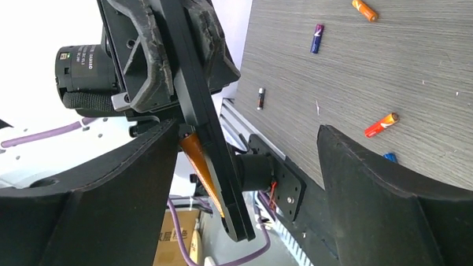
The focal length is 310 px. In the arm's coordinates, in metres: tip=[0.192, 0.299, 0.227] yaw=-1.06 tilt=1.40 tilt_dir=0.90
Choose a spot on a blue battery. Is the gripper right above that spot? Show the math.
Blue battery: at (319, 29)
Spot straight below the gripper: (247, 128)
Offset right in the picture ≈ -0.195 m (measured parallel to the ground, though from here the point appears right of the landing spot)
Offset up in the picture ≈ 0.185 m
Picture right, in the arm's axes = (cos(yaw), sin(yaw)) = (cos(-1.06), sin(-1.06)) = (0.489, -0.872)
Picture up, in the arm's axes = (-sin(yaw), cos(yaw)) = (0.872, 0.489)
Move = offset right × picture right + offset up × picture up = -0.195 × (0.489, -0.872) + 0.185 × (0.872, 0.489) = (0.066, 0.261) m
New position = tip + move = (0.192, 0.299) + (0.066, 0.261) = (0.258, 0.560) m
Distance to move = √(0.066² + 0.261²) = 0.269 m
Lined up (within 0.02 m)? 0.269 ≥ 0.02, so no
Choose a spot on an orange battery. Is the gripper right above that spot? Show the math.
Orange battery: at (357, 3)
Spot straight below the gripper: (247, 128)
Offset right in the picture ≈ -0.115 m (measured parallel to the ground, though from here the point appears right of the landing spot)
Offset up in the picture ≈ 0.182 m
Picture right, in the arm's axes = (cos(yaw), sin(yaw)) = (cos(-1.06), sin(-1.06)) = (0.489, -0.872)
Picture up, in the arm's axes = (-sin(yaw), cos(yaw)) = (0.872, 0.489)
Move = offset right × picture right + offset up × picture up = -0.115 × (0.489, -0.872) + 0.182 × (0.872, 0.489) = (0.102, 0.189) m
New position = tip + move = (0.192, 0.299) + (0.102, 0.189) = (0.294, 0.488) m
Distance to move = √(0.102² + 0.189²) = 0.215 m
Lined up (within 0.02 m)? 0.215 ≥ 0.02, so no
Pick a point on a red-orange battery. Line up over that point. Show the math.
Red-orange battery: at (376, 127)
Spot straight below the gripper: (247, 128)
Offset right in the picture ≈ -0.113 m (measured parallel to the ground, though from here the point appears right of the landing spot)
Offset up in the picture ≈ 0.030 m
Picture right, in the arm's axes = (cos(yaw), sin(yaw)) = (cos(-1.06), sin(-1.06)) = (0.489, -0.872)
Picture up, in the arm's axes = (-sin(yaw), cos(yaw)) = (0.872, 0.489)
Move = offset right × picture right + offset up × picture up = -0.113 × (0.489, -0.872) + 0.030 × (0.872, 0.489) = (-0.029, 0.113) m
New position = tip + move = (0.192, 0.299) + (-0.029, 0.113) = (0.163, 0.412) m
Distance to move = √((-0.029)² + 0.113²) = 0.117 m
Lined up before the move (within 0.02 m)? 0.117 ≥ 0.02, so no
